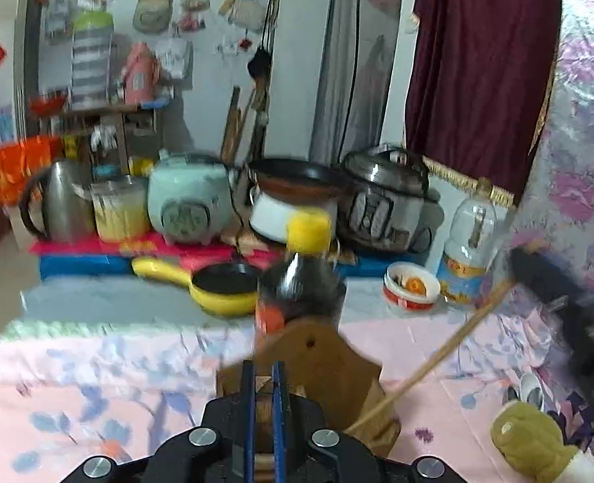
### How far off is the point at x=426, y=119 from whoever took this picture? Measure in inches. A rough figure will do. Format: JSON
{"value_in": 37}

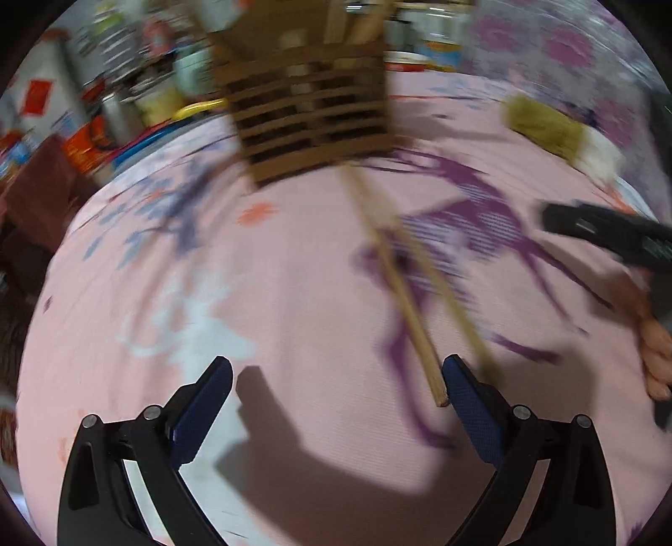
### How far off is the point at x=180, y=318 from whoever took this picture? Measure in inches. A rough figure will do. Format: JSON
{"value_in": 5}

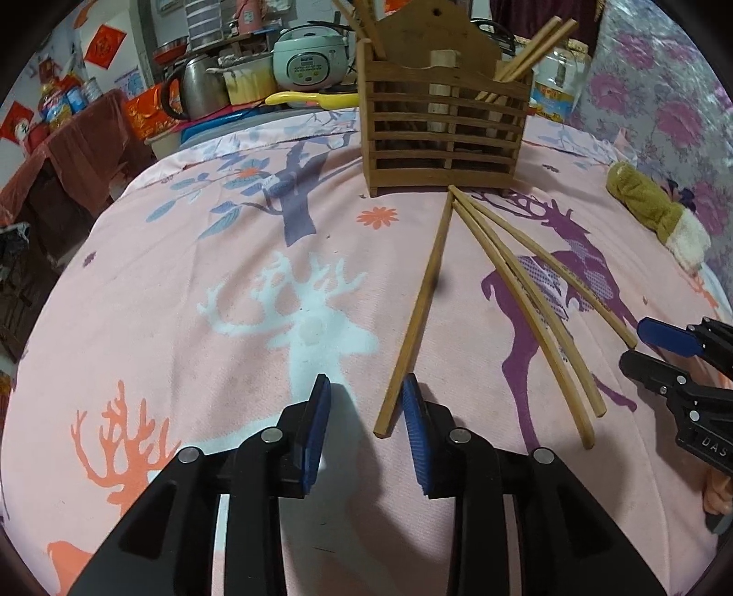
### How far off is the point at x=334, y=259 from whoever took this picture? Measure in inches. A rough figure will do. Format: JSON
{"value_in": 7}

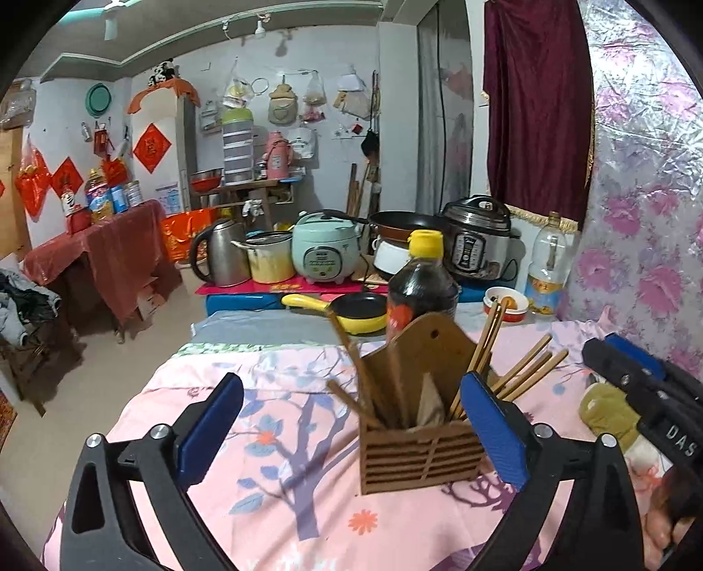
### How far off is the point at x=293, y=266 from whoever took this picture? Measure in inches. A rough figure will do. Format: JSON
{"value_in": 35}

